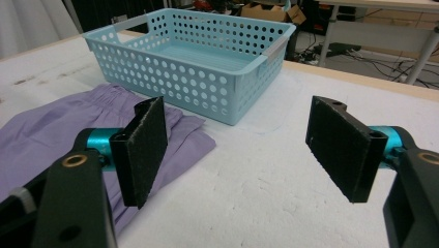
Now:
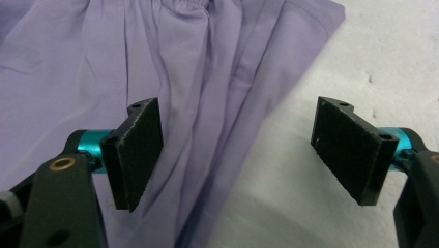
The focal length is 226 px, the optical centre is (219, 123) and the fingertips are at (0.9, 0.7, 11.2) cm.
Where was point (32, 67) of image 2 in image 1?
[54, 143]
